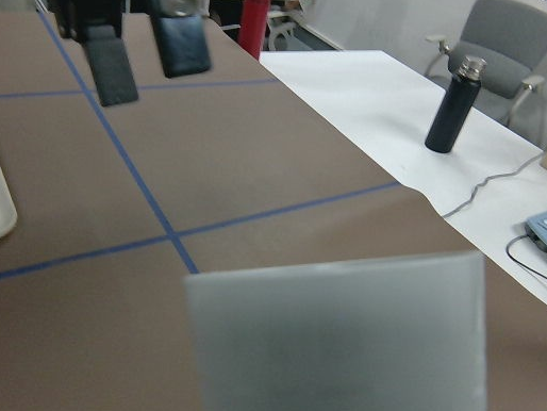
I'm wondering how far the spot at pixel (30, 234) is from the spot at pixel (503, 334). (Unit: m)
0.569

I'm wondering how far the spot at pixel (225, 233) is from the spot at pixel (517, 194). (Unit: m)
0.752

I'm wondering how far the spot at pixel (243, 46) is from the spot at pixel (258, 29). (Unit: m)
0.059

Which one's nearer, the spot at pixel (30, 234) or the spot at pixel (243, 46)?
spot at pixel (30, 234)

